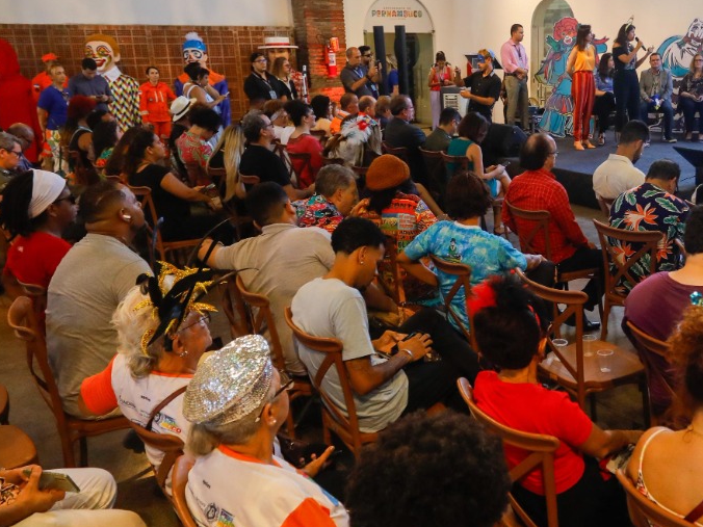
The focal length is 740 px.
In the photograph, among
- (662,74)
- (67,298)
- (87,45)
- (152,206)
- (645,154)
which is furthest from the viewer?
(87,45)

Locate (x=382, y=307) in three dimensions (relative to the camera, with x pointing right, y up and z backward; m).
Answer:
(0.16, -0.19, -3.24)

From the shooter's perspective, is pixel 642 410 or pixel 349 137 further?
pixel 349 137

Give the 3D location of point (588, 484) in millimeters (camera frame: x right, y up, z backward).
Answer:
(608, -571, -1806)

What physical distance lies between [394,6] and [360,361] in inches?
497

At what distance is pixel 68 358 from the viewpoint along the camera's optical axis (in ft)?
10.00

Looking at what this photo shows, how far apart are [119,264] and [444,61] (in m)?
10.8

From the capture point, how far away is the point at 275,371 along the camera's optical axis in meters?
1.76

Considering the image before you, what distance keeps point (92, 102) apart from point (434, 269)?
6663 mm

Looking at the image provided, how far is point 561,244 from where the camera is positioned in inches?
156

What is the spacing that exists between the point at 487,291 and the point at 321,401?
0.81 m

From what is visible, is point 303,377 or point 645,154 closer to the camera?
point 303,377

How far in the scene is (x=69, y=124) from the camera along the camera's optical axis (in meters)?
7.78

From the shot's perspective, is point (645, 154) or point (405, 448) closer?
point (405, 448)

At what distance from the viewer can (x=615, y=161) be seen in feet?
14.1

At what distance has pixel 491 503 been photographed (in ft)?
3.58

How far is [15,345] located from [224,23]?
866cm

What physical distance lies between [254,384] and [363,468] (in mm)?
519

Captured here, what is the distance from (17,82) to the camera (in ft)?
35.2

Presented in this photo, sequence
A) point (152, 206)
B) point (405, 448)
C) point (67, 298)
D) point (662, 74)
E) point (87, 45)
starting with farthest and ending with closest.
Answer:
point (87, 45) → point (662, 74) → point (152, 206) → point (67, 298) → point (405, 448)

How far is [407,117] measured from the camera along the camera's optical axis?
6541mm

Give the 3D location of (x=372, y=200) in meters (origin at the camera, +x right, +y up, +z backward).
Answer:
(0.14, 0.33, -3.97)

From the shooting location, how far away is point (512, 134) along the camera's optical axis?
7.80 meters
